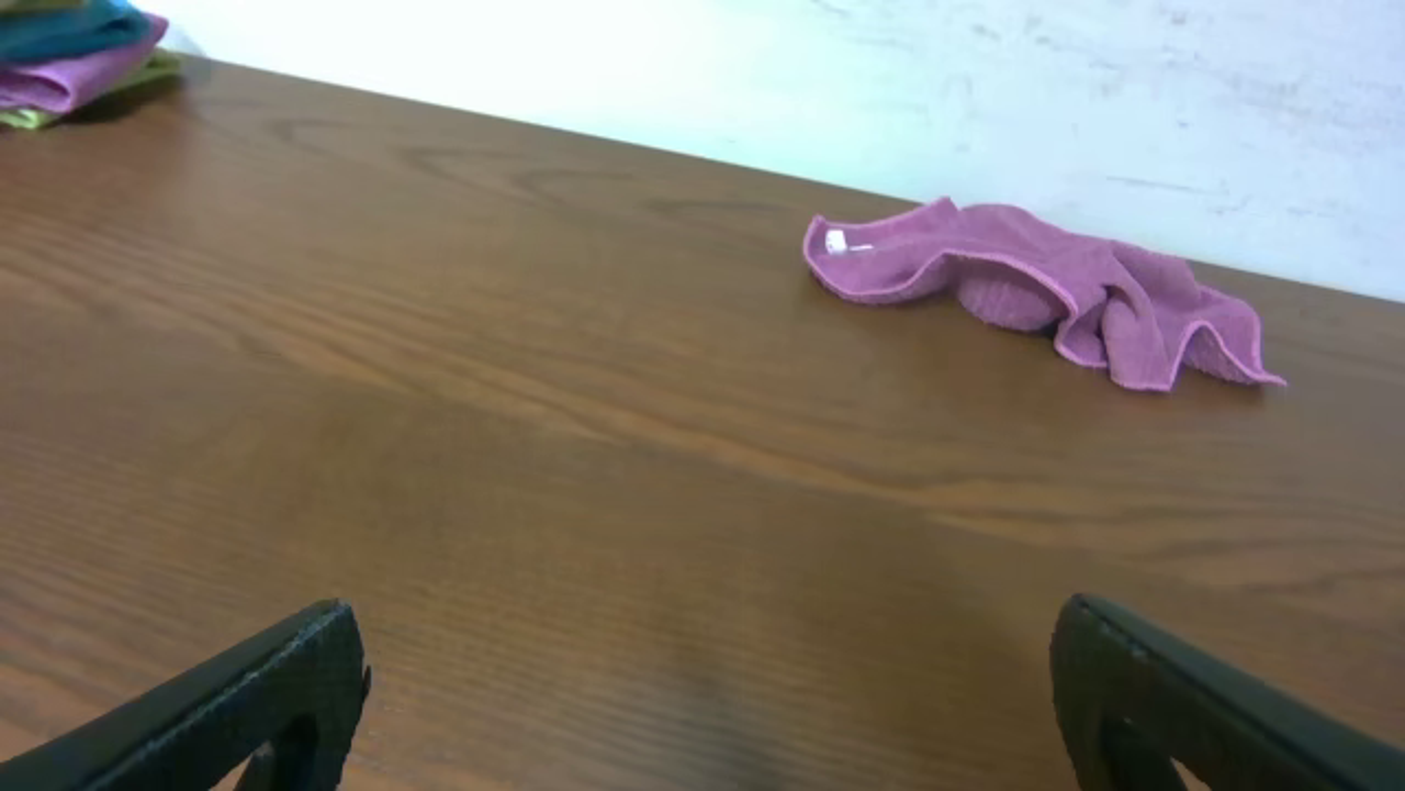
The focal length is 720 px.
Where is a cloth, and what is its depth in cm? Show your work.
Position in the image: (1054, 280)
Opposite edges: (815, 217), (1263, 358)
Size in pixels = √((1263 − 815)² + (358 − 217)²) = 470 px
Real size ≈ 29.6 cm
Depth = focal length × real size / size in pixels = 720 × 29.6 / 470 = 45.3 cm
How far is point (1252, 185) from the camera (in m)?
0.54
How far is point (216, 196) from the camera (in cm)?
46.4
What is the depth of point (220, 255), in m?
0.41
